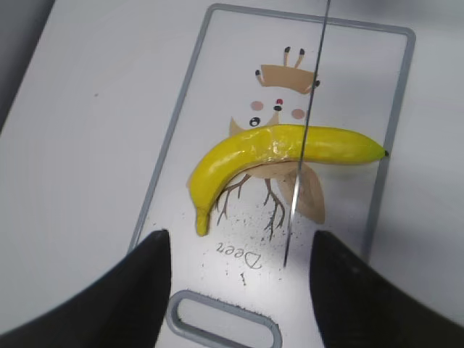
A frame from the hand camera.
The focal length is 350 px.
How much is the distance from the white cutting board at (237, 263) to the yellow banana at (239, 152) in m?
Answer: 0.103
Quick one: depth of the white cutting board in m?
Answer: 0.330
